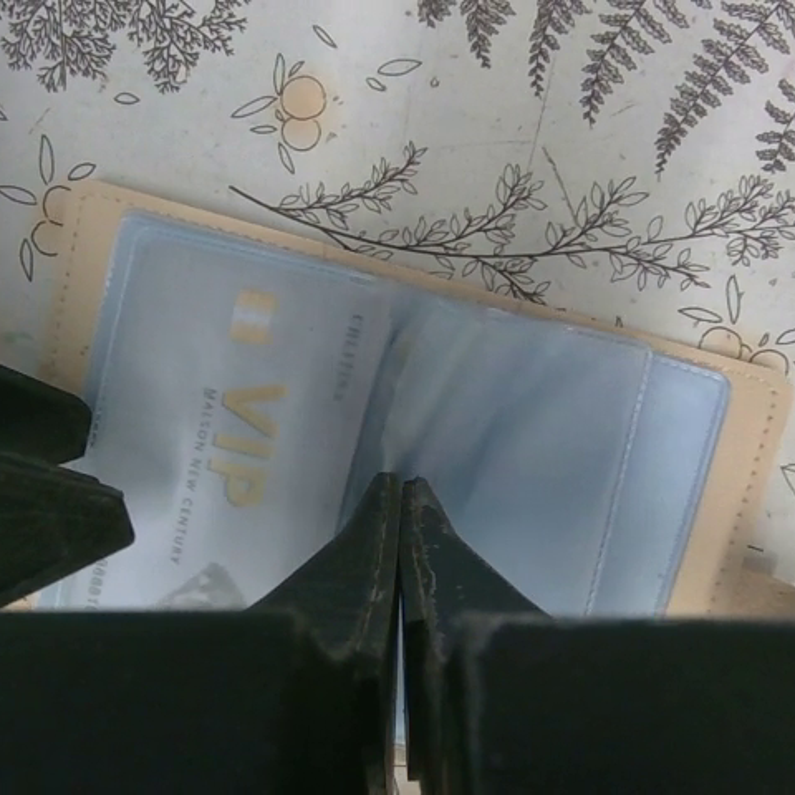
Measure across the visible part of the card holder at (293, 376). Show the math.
Real size ≈ 13.5 cm
Edge pixels: (94, 408), (687, 539)
Size in the image = sqrt((687 - 94)^2 + (539 - 408)^2) = 607 px
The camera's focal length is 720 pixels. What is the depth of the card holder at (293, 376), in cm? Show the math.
Distance from the camera = focal length * real size / size in the image = 720 * 13.5 / 607 = 16.0 cm
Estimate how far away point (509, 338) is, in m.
0.154
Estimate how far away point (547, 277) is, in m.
0.154
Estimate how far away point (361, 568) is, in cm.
9.3
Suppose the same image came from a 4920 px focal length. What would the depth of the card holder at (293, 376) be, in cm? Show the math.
Distance from the camera = focal length * real size / size in the image = 4920 * 13.5 / 607 = 109.4 cm
